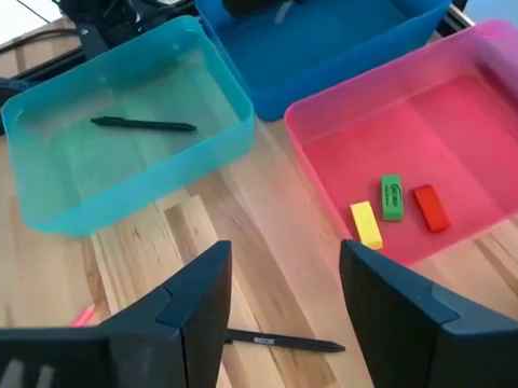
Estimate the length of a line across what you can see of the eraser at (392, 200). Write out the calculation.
Real size ≈ 5.0 cm
Edges: (392, 175), (392, 221)
Size in pixels = 221 - 175 = 46 px
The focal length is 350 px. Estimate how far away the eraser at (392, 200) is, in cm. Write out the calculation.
Depth = focal length × real size / size in pixels = 350 × 5.0 / 46 = 38.0 cm
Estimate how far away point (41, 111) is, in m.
0.445
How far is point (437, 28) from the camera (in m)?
0.444
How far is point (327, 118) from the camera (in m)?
0.392
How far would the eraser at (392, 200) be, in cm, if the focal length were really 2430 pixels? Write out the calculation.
Depth = focal length × real size / size in pixels = 2430 × 5.0 / 46 = 264.1 cm
